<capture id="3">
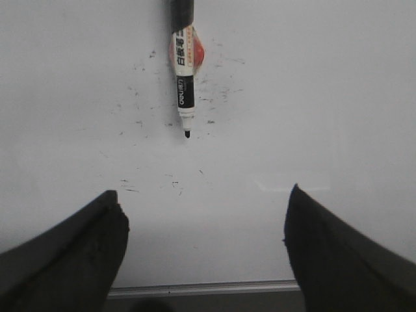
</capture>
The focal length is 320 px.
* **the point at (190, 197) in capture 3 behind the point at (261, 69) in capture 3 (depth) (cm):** 6
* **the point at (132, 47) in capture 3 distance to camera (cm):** 28
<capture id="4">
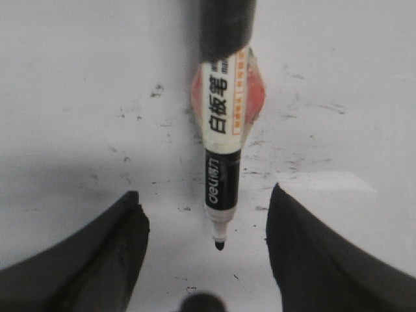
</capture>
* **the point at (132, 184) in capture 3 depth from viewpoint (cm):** 33
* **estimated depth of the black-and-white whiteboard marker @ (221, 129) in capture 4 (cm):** 12
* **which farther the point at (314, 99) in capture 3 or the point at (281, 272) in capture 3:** point at (281, 272) in capture 3
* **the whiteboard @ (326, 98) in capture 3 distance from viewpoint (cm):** 30
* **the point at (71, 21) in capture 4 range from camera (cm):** 12
